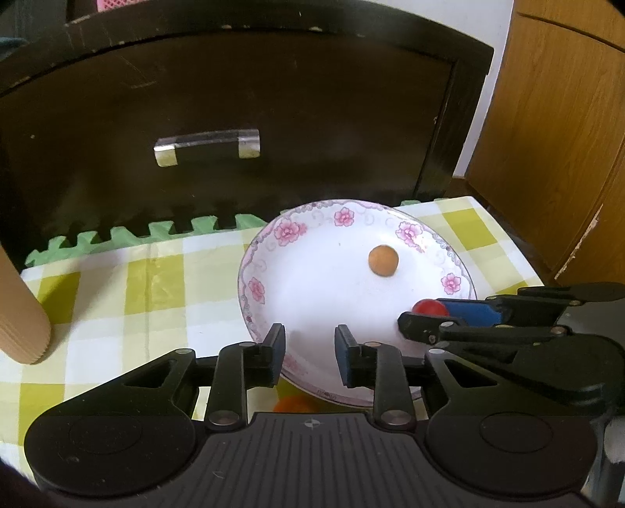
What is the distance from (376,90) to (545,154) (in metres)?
0.600

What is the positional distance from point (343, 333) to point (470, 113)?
0.921 feet

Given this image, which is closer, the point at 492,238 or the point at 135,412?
the point at 135,412

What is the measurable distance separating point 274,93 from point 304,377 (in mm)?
216

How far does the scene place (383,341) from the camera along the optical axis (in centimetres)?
20.8

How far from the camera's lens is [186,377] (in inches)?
3.15

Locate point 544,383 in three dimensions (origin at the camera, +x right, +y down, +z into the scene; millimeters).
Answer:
(74, 38, 66)

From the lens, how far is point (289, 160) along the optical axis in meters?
0.263

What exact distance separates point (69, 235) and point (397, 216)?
0.351 metres

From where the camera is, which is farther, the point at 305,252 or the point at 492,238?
the point at 492,238

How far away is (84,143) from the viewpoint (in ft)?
0.613

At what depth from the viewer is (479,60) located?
206 millimetres

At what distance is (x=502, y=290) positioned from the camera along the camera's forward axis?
25.5cm

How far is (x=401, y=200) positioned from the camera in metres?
0.330

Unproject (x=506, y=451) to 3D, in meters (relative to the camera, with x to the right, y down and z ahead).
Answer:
(0.040, 0.039, 0.041)

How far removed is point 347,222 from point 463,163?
0.751 meters

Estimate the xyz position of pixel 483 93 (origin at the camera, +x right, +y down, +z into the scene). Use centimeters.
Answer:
(49.3, -49.3, 63.2)

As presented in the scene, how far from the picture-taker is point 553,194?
1.682 ft

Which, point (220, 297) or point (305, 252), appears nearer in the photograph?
point (220, 297)

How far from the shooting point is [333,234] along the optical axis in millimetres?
264

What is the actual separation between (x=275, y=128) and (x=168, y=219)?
0.140 meters

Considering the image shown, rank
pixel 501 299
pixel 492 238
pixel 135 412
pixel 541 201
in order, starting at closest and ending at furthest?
pixel 135 412 → pixel 501 299 → pixel 492 238 → pixel 541 201

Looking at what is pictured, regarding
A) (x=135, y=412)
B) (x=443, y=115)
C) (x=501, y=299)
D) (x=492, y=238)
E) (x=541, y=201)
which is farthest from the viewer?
(x=541, y=201)
